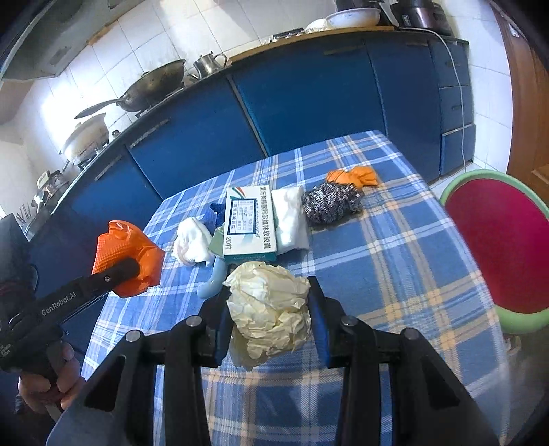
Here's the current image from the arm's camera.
Question: Between the grey steel-wool scouring ball seen at [329, 201] and the bunched white tissue seen at [191, 245], which is nearer the lens?
A: the bunched white tissue
B: the grey steel-wool scouring ball
Answer: B

Question: Between pixel [382, 137] and the white plastic packet seen at [292, 219], which is nearer the lens?
A: the white plastic packet seen at [292, 219]
B: pixel [382, 137]
Answer: A

Question: Between the small crumpled orange scrap seen at [357, 177] and the counter seen at [394, 246], which is nearer the lens?
A: the counter
B: the small crumpled orange scrap
Answer: A

Question: Between pixel [112, 231] and pixel [180, 154], which is nearer the lens?
A: pixel [180, 154]
B: pixel [112, 231]
Answer: B

Question: Between pixel [440, 195] and pixel [255, 227], which is nearer the lens?
A: pixel [440, 195]
B: pixel [255, 227]
Answer: B

Question: How far is it from the bunched white tissue seen at [191, 245] over to the grey steel-wool scouring ball seen at [329, 201]?
A: 286 mm
B: 176 mm
Answer: B

Question: From the camera's point of view, is pixel [236, 320] more than 40 mm away?
A: Yes
B: No
Answer: A

Question: How far does the camera sit from pixel [318, 292]?
A: 151 mm
B: 99 mm
Answer: B

